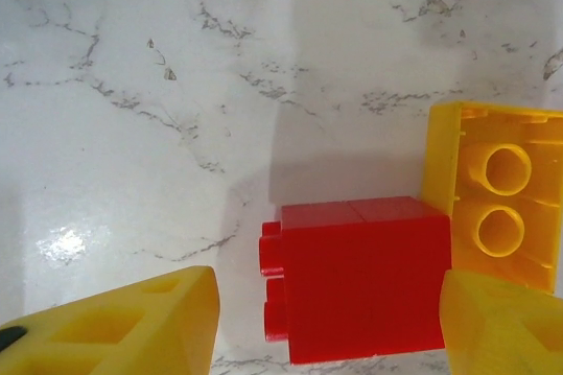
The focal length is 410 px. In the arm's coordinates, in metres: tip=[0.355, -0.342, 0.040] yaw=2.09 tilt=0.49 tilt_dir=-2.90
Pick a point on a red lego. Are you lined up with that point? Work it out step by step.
Red lego: pixel (360, 265)
Spot straight below the gripper: (329, 289)
Error right in the image ≈ 0.007 m
Error up in the image ≈ 0.005 m
Image right, in the arm's axes = (cos(yaw), sin(yaw)) = (cos(2.09), sin(2.09)) = (-0.496, 0.868)
Image up, in the arm's axes = (-sin(yaw), cos(yaw)) = (-0.868, -0.496)
Move = error right × image right + error up × image up = 0.007 × (-0.496, 0.868) + 0.005 × (-0.868, -0.496) = (-0.008, 0.004) m
Goal = tip + move = (0.355, -0.342) + (-0.008, 0.004) = (0.347, -0.338) m
Distance to move = √((-0.008)² + 0.004²) = 0.009 m
Lined up (within 0.02 m)? 0.009 < 0.02, so yes
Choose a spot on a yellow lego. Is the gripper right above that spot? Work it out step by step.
Yellow lego: pixel (497, 159)
Spot straight below the gripper: (329, 289)
Error right in the image ≈ 0.049 m
Error up in the image ≈ 0.030 m
Image right, in the arm's axes = (cos(yaw), sin(yaw)) = (cos(2.09), sin(2.09)) = (-0.496, 0.868)
Image up, in the arm's axes = (-sin(yaw), cos(yaw)) = (-0.868, -0.496)
Move = error right × image right + error up × image up = 0.049 × (-0.496, 0.868) + 0.030 × (-0.868, -0.496) = (-0.050, 0.028) m
Goal = tip + move = (0.355, -0.342) + (-0.050, 0.028) = (0.305, -0.314) m
Distance to move = √((-0.050)² + 0.028²) = 0.057 m
Lined up (within 0.02 m)? 0.057 ≥ 0.02, so no
